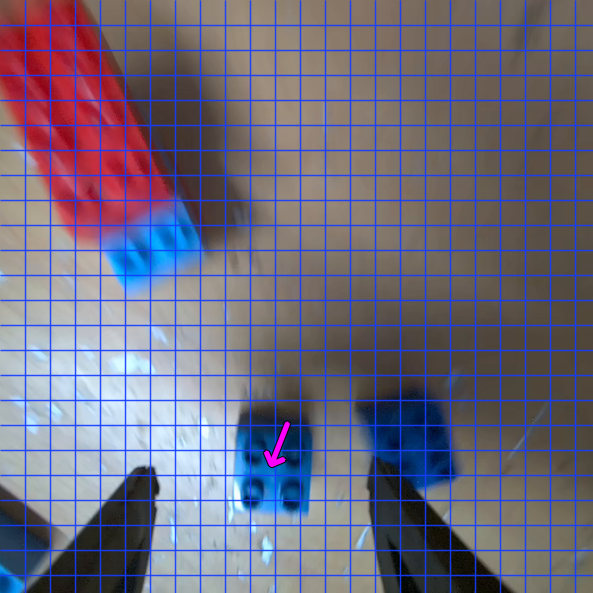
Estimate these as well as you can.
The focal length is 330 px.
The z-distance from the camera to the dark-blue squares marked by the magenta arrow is 5.3 inches.
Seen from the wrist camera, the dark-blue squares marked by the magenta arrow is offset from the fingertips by 0.3 inches to the right.
